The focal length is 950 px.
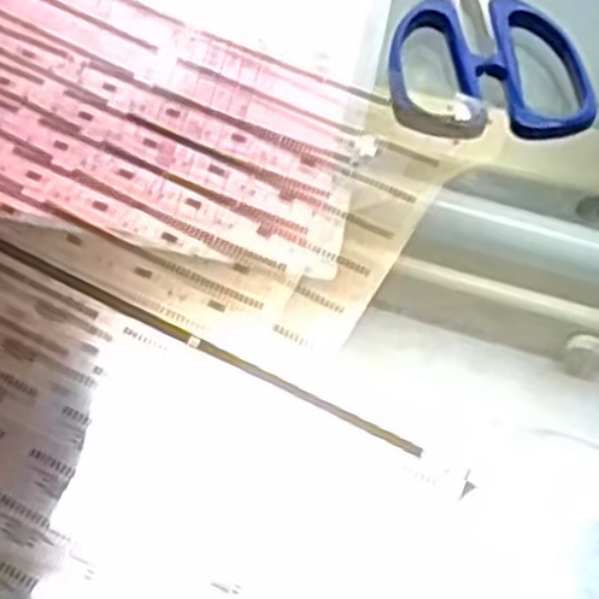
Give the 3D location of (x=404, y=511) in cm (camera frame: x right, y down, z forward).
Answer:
(3.3, 6.9, 30.7)

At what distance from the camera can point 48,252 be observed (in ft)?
1.076

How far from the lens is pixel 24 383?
297 mm

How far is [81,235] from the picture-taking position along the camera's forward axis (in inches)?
13.11

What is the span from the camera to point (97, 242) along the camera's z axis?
33.2 cm

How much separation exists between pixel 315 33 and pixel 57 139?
118 millimetres

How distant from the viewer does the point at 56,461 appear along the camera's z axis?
280 millimetres

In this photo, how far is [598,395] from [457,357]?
78 millimetres

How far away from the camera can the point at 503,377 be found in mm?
525

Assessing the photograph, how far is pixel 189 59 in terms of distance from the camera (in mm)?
388

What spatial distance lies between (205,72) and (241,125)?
0.112 feet

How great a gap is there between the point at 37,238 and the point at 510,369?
0.289 metres

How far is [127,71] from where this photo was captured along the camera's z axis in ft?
1.245

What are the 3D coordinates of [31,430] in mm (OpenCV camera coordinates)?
(-83, 41, 286)

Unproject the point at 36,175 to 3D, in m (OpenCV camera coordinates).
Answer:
(-0.098, -0.046, 0.348)

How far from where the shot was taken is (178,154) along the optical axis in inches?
14.03
